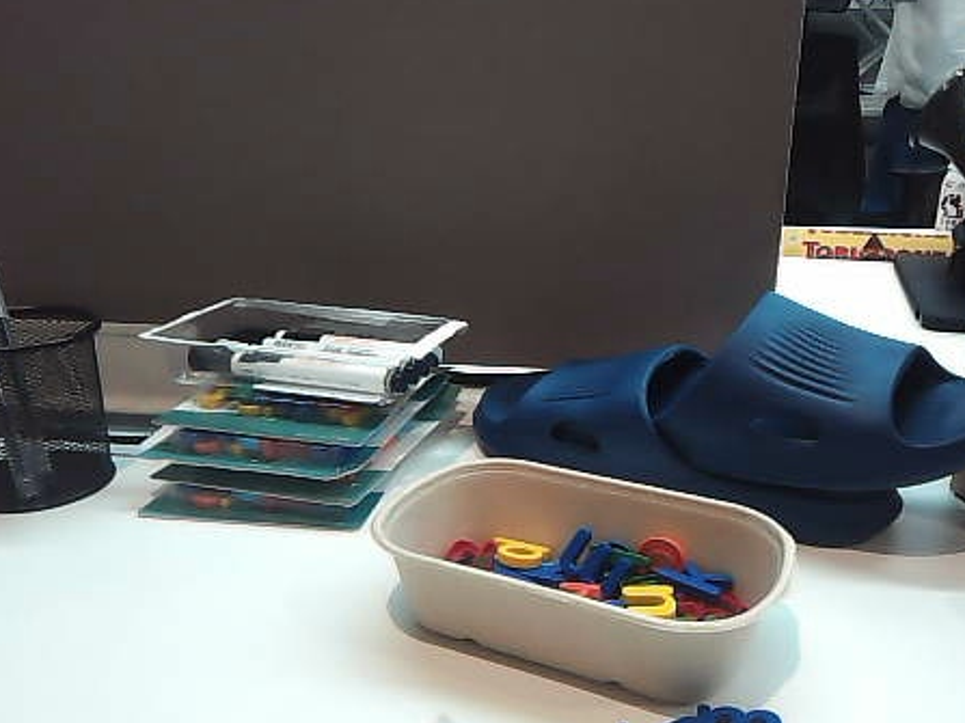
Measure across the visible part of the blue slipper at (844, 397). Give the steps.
Real span ≈ 9.4 cm
Opposite edges: (812, 487), (868, 333)
Span in pixels = √((868 - 812)² + (487 - 333)²) = 164 px
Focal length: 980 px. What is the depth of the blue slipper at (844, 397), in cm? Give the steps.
Distance from the camera = focal length · real span / span in pixels = 980 · 9.4 / 164 = 56.2 cm
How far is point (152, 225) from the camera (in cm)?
73.2
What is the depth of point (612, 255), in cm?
70.8
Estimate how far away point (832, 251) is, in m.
1.230
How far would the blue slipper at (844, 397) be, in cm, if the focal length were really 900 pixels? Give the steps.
Distance from the camera = focal length · real span / span in pixels = 900 · 9.4 / 164 = 51.6 cm
